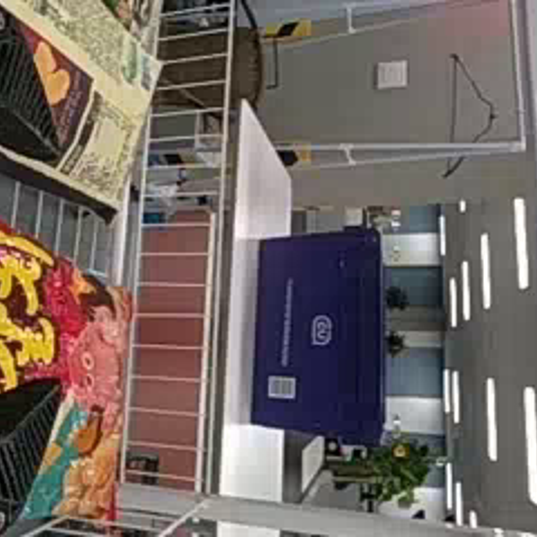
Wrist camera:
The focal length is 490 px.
(1) Depth of the dark blue box from the viewer in feet? Just the number.
Solution: 4.1
(2) width check, the dark blue box vs 3 ft: is it wider
Solution: nope
(3) The dark blue box — real length in feet? Just the number.
Solution: 1.6
